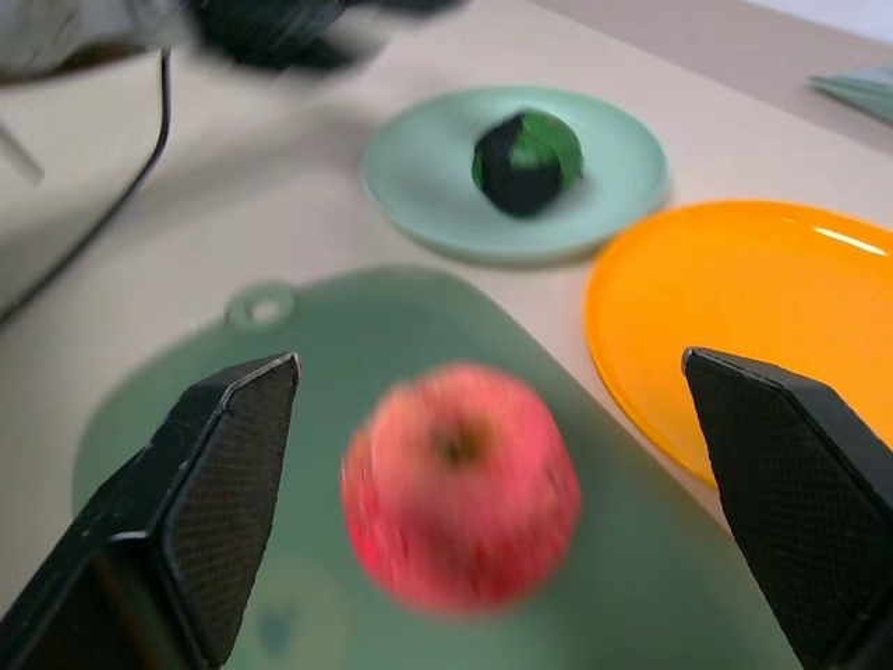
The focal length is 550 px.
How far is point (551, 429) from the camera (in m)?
0.174
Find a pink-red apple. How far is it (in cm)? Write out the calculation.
Pixel: (461, 489)
Edges: (411, 381), (503, 603)
Size in the image = sqrt((503 - 411)**2 + (603 - 381)**2) = 240 px
Actual size ~ 7.4 cm
Distance = focal length * actual size / size in the image = 550 * 7.4 / 240 = 17.0 cm
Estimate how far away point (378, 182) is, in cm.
36.9
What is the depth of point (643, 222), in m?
0.315
